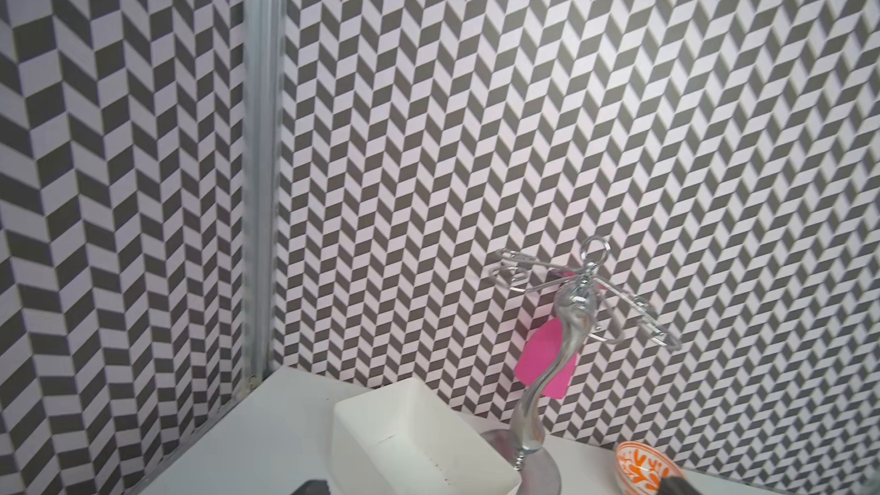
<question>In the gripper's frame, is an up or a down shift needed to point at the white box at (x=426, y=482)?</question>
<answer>down</answer>
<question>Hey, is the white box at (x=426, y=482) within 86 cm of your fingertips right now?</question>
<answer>yes</answer>
